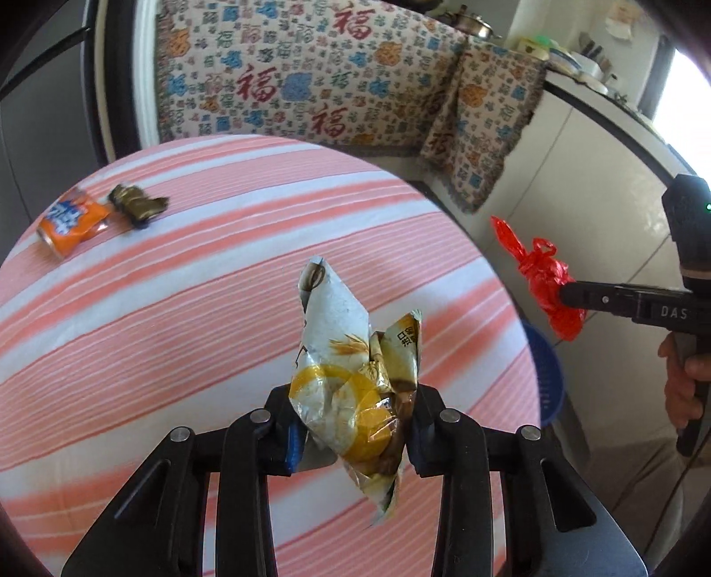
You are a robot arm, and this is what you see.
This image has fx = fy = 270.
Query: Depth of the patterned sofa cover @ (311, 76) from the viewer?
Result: About 57.3 cm
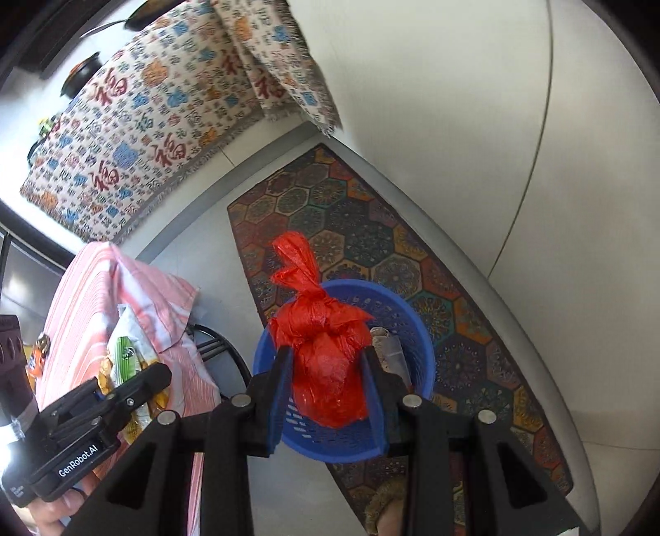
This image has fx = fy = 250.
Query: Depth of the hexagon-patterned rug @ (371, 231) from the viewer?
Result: About 62.6 cm
